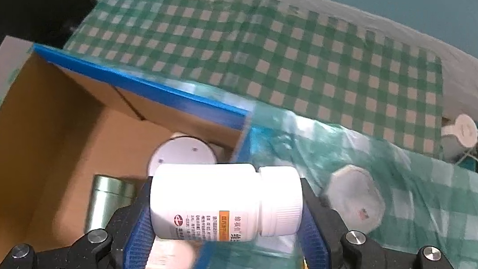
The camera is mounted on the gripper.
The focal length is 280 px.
the white pill bottle depth value: 3.7 inches
width of the white pill bottle in scene: 1.2 inches
